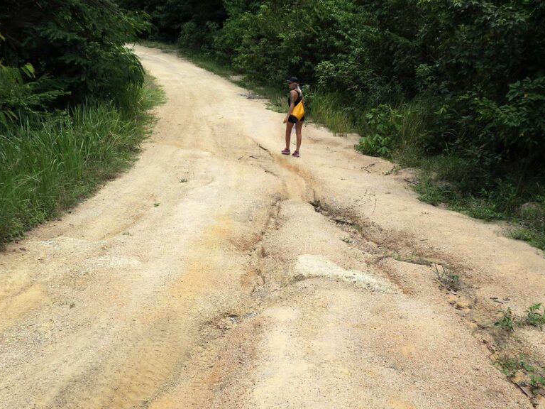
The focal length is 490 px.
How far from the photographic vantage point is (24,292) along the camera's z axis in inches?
167

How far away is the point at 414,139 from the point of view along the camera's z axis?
30.0 ft

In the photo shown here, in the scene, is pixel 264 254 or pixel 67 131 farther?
pixel 67 131

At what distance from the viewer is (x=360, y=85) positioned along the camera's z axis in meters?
12.0

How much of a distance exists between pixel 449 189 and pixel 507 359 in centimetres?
396

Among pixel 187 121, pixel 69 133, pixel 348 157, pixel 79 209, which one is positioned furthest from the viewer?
pixel 187 121

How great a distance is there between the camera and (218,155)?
8695 millimetres

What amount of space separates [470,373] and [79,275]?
334cm

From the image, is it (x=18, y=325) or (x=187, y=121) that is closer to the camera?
(x=18, y=325)

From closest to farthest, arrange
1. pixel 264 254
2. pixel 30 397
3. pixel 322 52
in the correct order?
pixel 30 397, pixel 264 254, pixel 322 52

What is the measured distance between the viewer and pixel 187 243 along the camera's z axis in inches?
197

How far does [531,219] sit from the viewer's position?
5.83 meters

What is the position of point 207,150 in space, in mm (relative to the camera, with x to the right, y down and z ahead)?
(-1181, -976, 8925)

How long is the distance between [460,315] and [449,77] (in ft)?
19.3

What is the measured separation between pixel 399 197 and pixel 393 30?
244 inches

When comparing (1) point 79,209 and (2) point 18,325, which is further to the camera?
(1) point 79,209

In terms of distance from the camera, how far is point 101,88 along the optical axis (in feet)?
32.0

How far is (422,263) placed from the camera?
486cm

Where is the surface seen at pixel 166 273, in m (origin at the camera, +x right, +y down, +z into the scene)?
(-0.96, 0.62, 4.43)

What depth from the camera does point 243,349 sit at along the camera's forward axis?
11.4 ft

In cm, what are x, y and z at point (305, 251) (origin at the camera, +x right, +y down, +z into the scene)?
(33, 47, 486)

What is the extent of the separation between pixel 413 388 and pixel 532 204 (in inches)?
161

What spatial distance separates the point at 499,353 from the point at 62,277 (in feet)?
12.1
